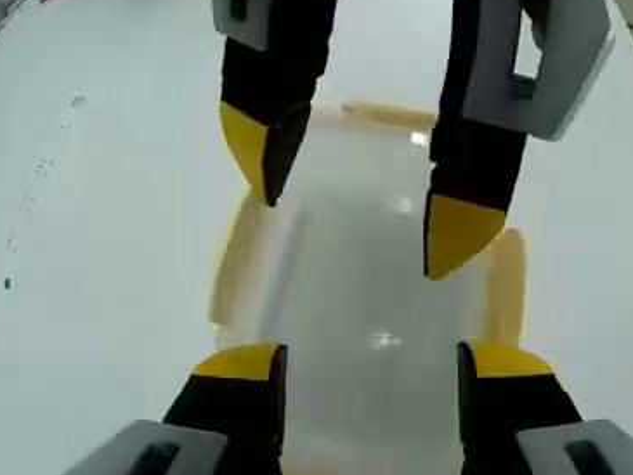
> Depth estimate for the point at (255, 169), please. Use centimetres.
Around 12.8 centimetres
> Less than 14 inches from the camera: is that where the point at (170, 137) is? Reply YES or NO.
YES
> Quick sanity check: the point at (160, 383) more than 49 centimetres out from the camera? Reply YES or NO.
NO
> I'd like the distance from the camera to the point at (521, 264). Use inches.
Around 8.1 inches
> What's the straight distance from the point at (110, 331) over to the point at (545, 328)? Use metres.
Around 0.291 metres
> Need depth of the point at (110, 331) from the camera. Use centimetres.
Around 23.3 centimetres
